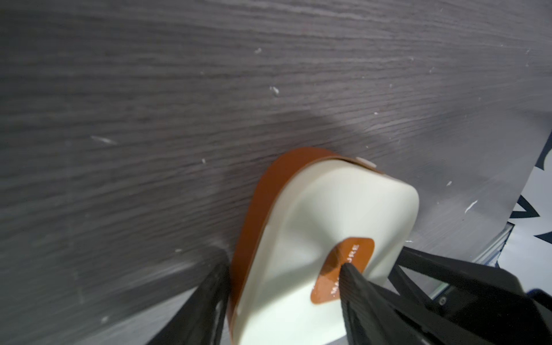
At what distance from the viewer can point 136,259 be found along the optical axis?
2.98 inches

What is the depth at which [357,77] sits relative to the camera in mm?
98

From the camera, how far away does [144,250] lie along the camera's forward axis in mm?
76

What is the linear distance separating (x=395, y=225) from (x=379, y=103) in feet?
0.21

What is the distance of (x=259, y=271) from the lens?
0.242 feet

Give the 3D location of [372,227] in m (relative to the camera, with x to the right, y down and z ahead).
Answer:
(0.046, 0.029, 0.097)

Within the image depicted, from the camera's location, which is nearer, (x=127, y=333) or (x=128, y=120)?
(x=128, y=120)

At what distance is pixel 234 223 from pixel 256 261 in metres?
0.02

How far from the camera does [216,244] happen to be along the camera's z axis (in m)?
0.09

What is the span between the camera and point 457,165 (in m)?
0.20

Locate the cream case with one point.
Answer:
(329, 214)

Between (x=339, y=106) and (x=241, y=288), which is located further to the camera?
(x=339, y=106)

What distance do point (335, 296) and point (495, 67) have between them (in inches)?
8.80

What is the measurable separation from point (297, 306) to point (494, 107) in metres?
0.26

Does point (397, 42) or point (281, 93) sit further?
point (397, 42)

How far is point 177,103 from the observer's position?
6.6cm

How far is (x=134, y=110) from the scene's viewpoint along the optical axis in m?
0.06

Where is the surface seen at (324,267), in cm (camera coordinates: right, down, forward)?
(2.0, 4.4, 9.0)
